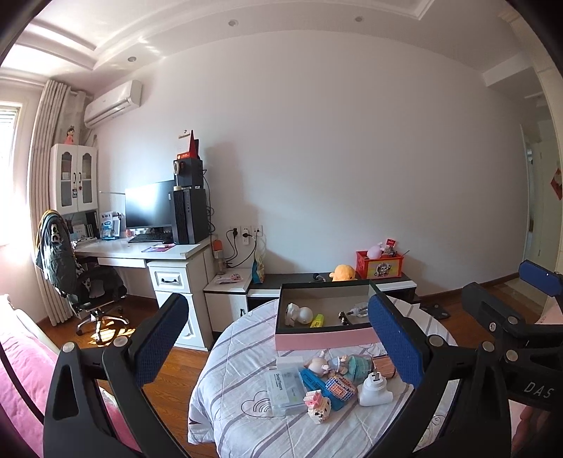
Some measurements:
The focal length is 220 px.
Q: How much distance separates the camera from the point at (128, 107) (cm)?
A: That's 154.0 cm.
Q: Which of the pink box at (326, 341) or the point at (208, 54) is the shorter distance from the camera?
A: The pink box at (326, 341).
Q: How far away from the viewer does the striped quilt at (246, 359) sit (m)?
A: It's 0.389 m away.
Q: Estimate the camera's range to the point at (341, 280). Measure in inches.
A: The camera is 54.5 in from the point at (341, 280).
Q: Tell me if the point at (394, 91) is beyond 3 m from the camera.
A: No
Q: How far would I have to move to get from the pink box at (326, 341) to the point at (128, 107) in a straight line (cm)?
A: 245.7 cm or so.
